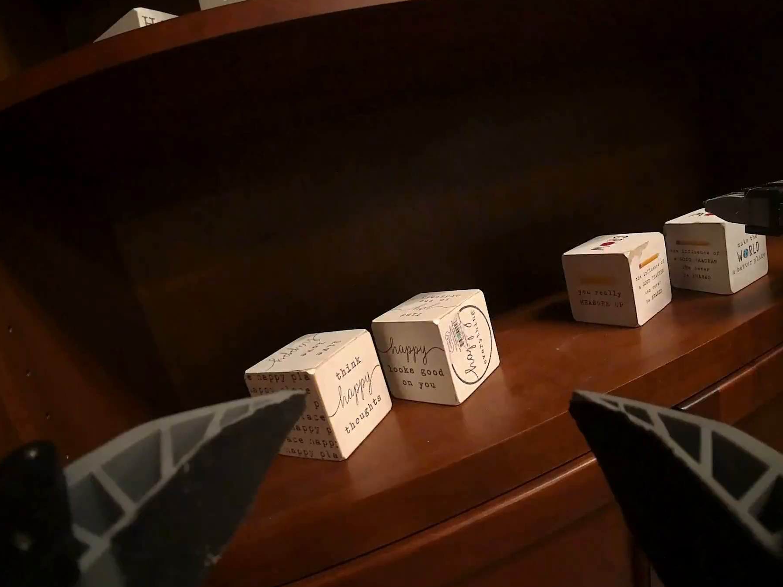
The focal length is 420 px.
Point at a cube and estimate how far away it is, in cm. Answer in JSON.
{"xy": [336, 367], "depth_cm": 31.6}
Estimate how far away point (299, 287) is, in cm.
51.7
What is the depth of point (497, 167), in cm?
57.0
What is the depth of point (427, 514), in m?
0.273
